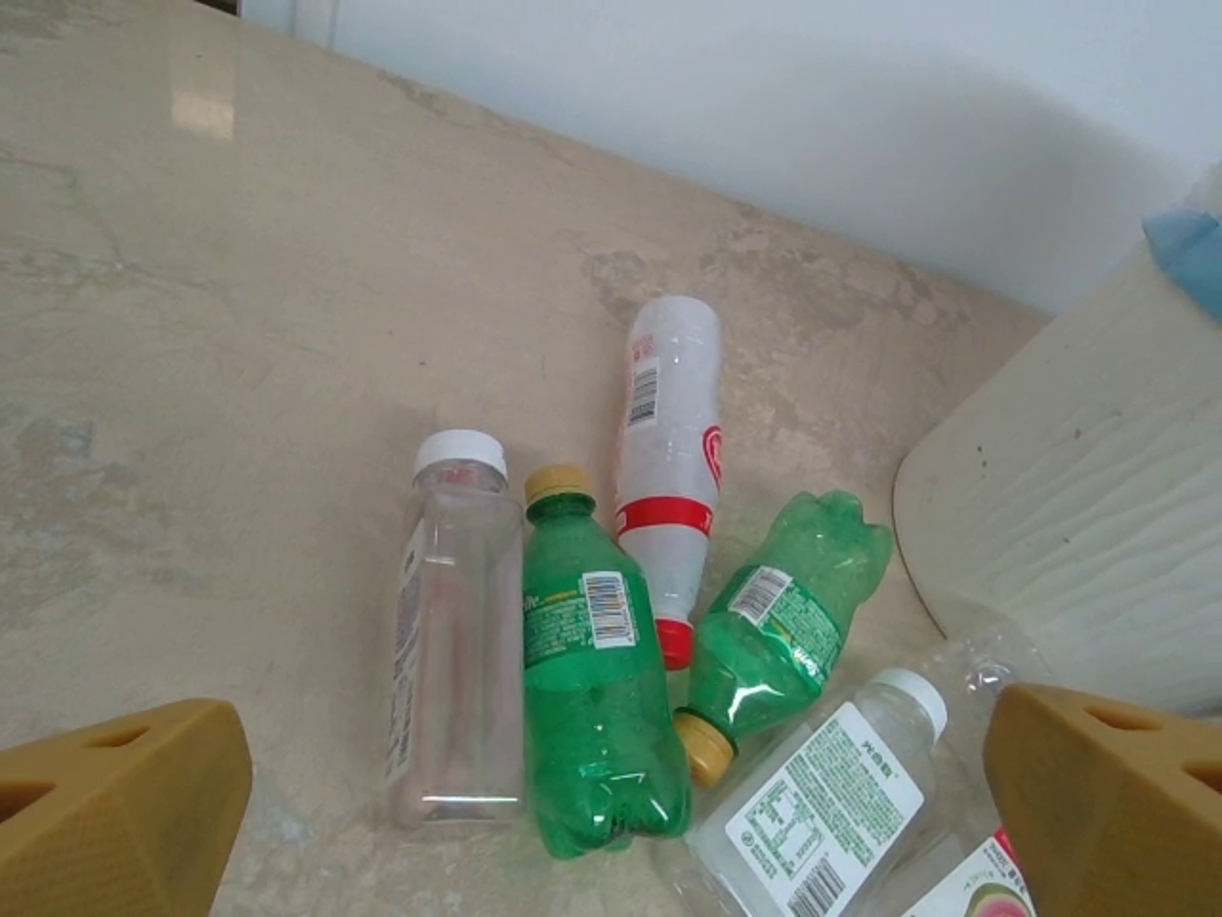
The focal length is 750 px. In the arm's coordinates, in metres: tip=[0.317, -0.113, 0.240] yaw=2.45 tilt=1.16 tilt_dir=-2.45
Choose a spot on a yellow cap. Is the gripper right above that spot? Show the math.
Yellow cap: pixel (711, 753)
Where the gripper would land: (342, 915)
Gap right in the image: about 0.131 m
Gap up in the image: about 0.062 m
Image right, in the arm's axes = (cos(yaw), sin(yaw)) = (cos(2.45), sin(2.45)) = (-0.770, 0.638)
Image up, in the arm's axes = (-sin(yaw), cos(yaw)) = (-0.638, -0.770)
Move = gap right * image right + gap up * image up = 0.131 * (-0.770, 0.638) + 0.062 * (-0.638, -0.770) = (-0.140, 0.036) m
Goal = tip + move = (0.317, -0.113) + (-0.140, 0.036) = (0.177, -0.077) m
Distance to move = sqrt((-0.140)^2 + 0.036^2) = 0.145 m
Lined up (within 0.02 m)? 0.145 >= 0.02, so no
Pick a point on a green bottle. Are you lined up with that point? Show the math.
Green bottle: pixel (604, 749)
Where the gripper would land: (342, 915)
Gap right in the image: about 0.074 m
Gap up in the image: about 0.051 m
Image right, in the arm's axes = (cos(yaw), sin(yaw)) = (cos(2.45), sin(2.45)) = (-0.770, 0.638)
Image up, in the arm's axes = (-sin(yaw), cos(yaw)) = (-0.638, -0.770)
Move = gap right * image right + gap up * image up = 0.074 * (-0.770, 0.638) + 0.051 * (-0.638, -0.770) = (-0.090, 0.008) m
Goal = tip + move = (0.317, -0.113) + (-0.090, 0.008) = (0.227, -0.105) m
Distance to move = sqrt((-0.090)^2 + 0.008^2) = 0.090 m
Lined up (within 0.02 m)? 0.090 >= 0.02, so no
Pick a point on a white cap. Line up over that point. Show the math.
White cap: pixel (451, 444)
Where the gripper would land: (342, 915)
Gap right in the image: about 0.000 m
Gap up in the image: about 0.169 m
Image right, in the arm's axes = (cos(yaw), sin(yaw)) = (cos(2.45), sin(2.45)) = (-0.770, 0.638)
Image up, in the arm's axes = (-sin(yaw), cos(yaw)) = (-0.638, -0.770)
Move = gap right * image right + gap up * image up = 0.000 * (-0.770, 0.638) + 0.169 * (-0.638, -0.770) = (-0.108, -0.130) m
Goal = tip + move = (0.317, -0.113) + (-0.108, -0.130) = (0.209, -0.243) m
Distance to move = sqrt((-0.108)^2 + (-0.130)^2) = 0.169 m
Already lined up (within 0.02 m)? 0.169 >= 0.02, so no
